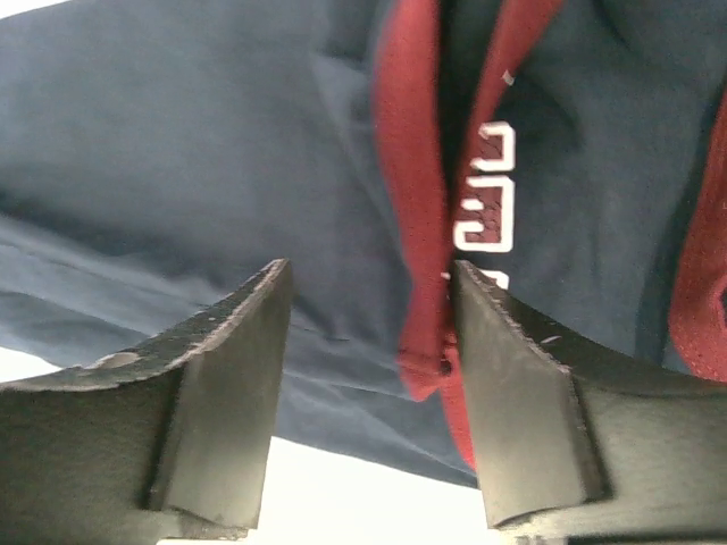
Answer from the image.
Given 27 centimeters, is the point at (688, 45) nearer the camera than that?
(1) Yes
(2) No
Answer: 1
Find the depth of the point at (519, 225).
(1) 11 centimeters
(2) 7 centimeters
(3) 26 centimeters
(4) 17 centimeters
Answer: 4
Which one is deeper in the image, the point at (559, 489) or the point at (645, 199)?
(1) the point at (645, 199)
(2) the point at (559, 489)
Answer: 1
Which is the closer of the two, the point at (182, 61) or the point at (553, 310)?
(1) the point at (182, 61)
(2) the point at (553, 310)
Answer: 2
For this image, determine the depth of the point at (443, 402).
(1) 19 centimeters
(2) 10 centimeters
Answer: 1
